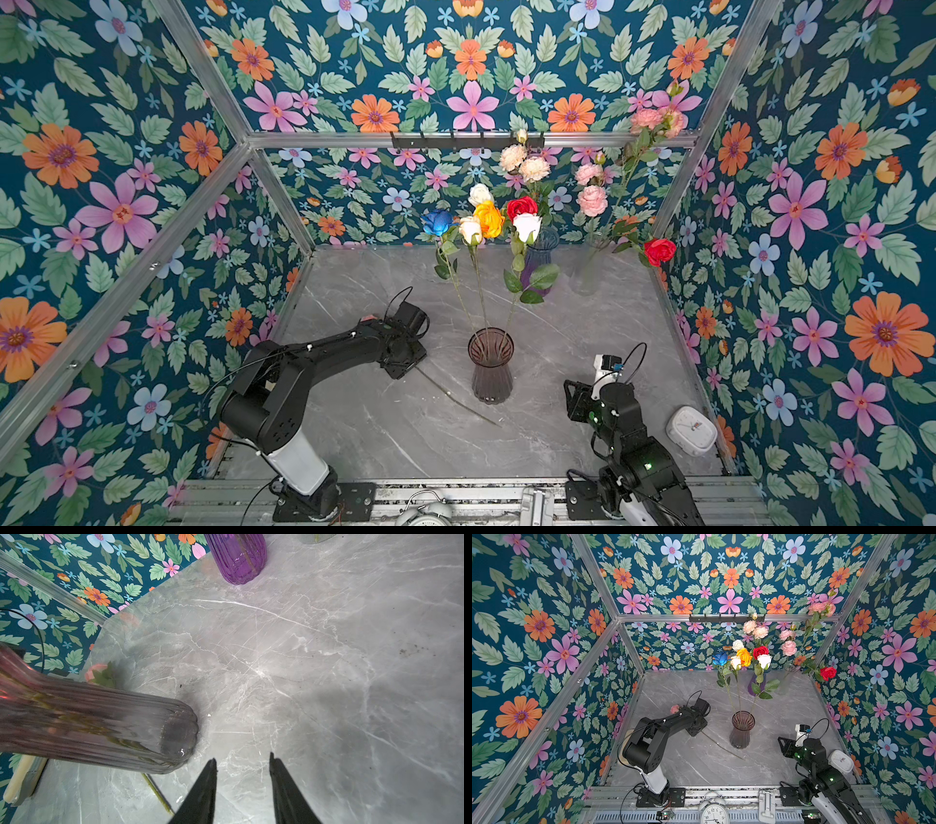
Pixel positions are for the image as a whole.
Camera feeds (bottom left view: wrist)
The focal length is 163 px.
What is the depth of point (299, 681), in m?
0.213
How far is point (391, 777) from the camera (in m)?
0.142
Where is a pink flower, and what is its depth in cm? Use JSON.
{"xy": [94, 673], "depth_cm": 45.3}
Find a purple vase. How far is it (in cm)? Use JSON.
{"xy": [239, 556], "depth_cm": 31.6}
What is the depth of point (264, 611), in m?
0.291
